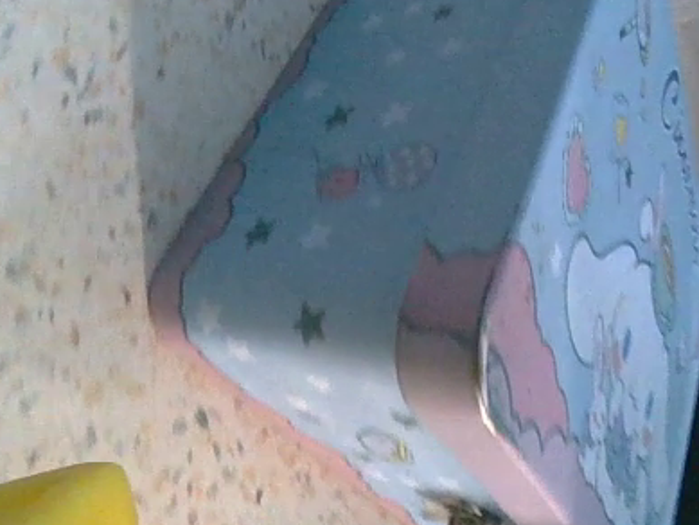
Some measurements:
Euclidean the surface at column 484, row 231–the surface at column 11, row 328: 80 millimeters
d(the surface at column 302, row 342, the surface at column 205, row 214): 42 millimeters
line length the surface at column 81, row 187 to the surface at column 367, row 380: 62 millimeters
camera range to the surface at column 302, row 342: 122 millimeters
